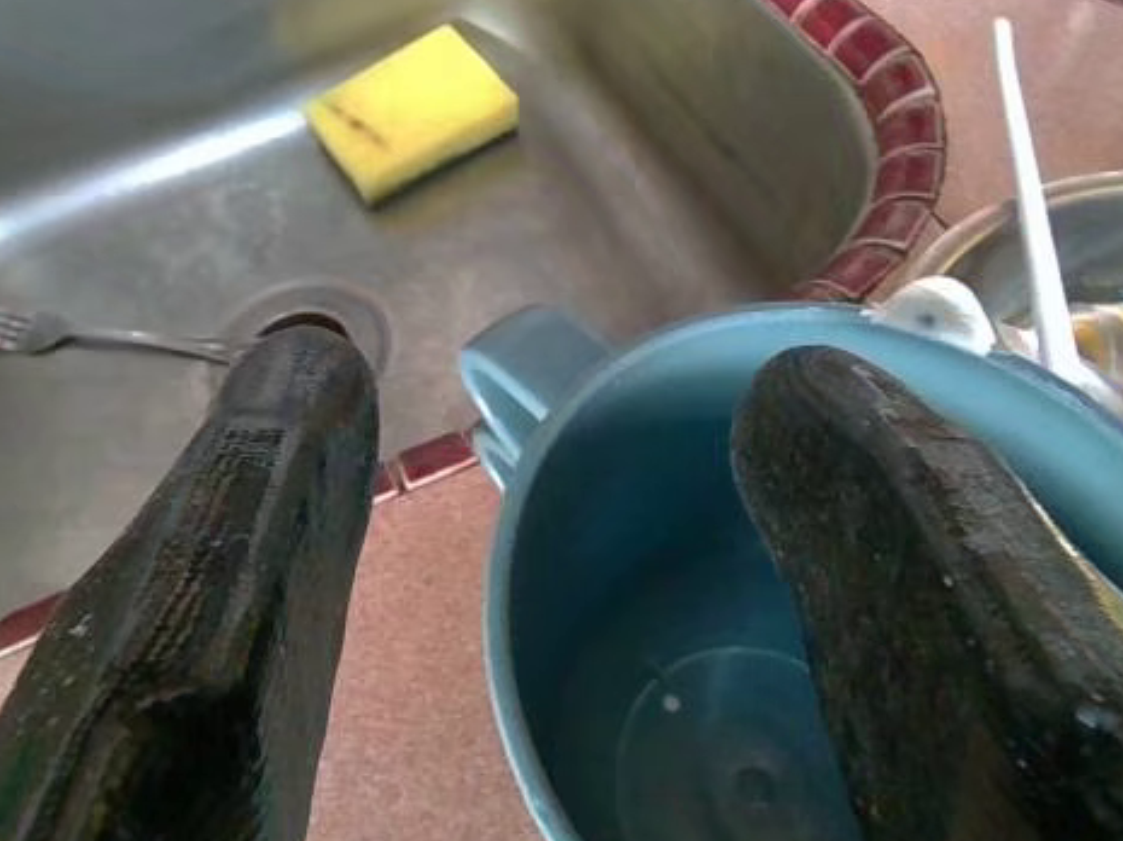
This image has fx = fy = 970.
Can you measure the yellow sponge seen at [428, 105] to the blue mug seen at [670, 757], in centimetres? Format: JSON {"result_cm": 37.4}
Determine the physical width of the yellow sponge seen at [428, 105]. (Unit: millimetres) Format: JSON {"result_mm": 92}
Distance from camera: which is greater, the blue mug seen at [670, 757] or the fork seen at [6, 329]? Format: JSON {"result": "fork"}
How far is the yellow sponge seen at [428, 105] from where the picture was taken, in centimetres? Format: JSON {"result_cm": 49.6}
